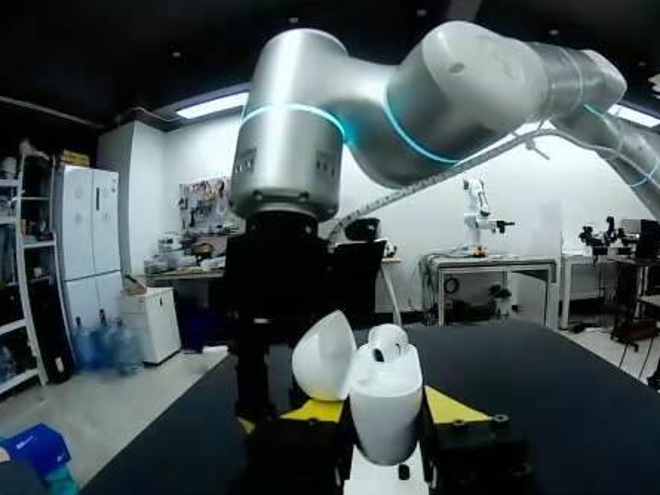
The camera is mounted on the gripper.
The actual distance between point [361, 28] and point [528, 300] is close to 332.9 centimetres.
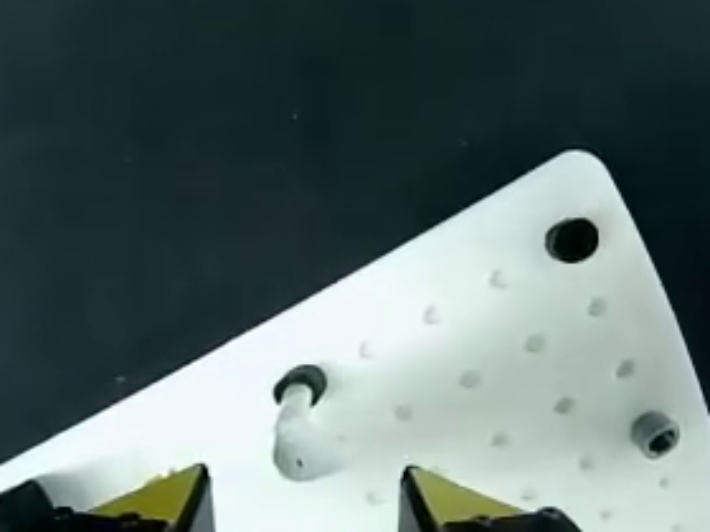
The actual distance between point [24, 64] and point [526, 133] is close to 17.5 centimetres.
